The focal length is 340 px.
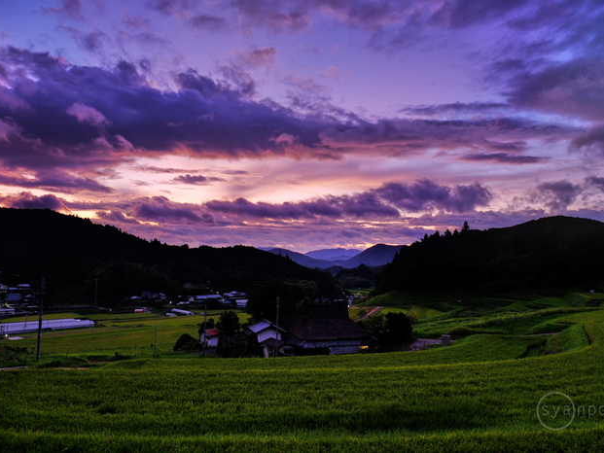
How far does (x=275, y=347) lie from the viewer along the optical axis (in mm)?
31889

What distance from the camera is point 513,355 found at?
65.5 feet

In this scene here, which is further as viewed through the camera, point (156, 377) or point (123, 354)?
point (123, 354)

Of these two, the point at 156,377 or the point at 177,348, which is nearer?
the point at 156,377

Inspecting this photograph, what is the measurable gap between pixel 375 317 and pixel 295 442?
100ft

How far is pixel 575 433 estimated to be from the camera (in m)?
7.67

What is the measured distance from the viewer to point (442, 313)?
6081cm

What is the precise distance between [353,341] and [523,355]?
48.0ft

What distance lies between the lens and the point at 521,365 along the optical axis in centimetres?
1469

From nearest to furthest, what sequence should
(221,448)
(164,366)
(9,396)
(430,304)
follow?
(221,448), (9,396), (164,366), (430,304)

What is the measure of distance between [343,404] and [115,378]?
908cm

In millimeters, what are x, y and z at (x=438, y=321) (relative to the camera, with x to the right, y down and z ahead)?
(19576, 13697, 48588)

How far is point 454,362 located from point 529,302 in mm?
45858

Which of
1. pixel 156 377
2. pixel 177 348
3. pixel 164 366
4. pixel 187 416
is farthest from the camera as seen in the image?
pixel 177 348

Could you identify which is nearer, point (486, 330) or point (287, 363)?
point (287, 363)

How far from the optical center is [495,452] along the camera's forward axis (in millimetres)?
6926

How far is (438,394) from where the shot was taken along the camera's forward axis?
1124cm

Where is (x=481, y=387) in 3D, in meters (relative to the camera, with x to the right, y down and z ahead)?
(6.29, 5.64, 11.77)

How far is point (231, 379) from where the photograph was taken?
13.4m

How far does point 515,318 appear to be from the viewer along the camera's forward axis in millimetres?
34506

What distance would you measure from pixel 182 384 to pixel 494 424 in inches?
406

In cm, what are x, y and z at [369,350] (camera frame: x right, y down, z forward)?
(628, 1160, 3174)

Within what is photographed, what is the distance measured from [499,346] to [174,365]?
20.4 metres
